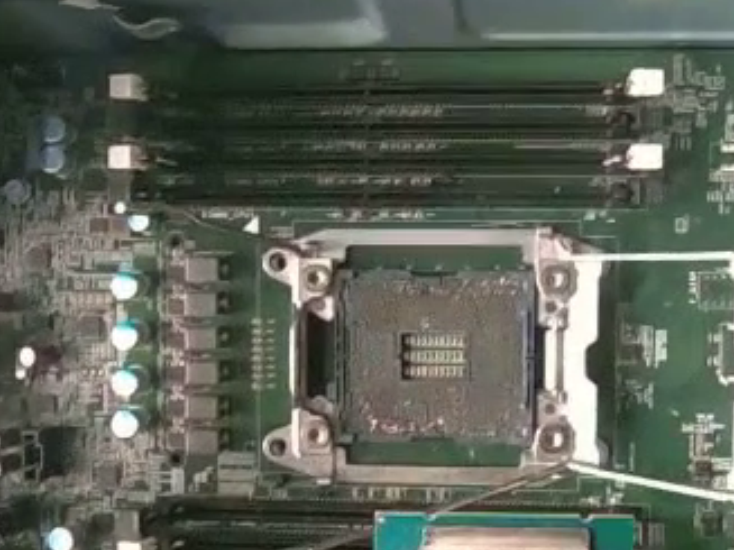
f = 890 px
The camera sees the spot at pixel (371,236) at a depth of 10.5 in.
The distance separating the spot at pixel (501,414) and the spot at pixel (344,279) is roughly 2.4 in.
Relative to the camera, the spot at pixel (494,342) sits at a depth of 10.2 in.
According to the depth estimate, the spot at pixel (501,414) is 10.2 in from the camera.
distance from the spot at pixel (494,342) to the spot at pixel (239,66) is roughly 4.5 in
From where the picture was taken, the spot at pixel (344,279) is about 10.5 in away.
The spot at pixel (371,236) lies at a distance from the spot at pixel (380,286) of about 0.6 in.
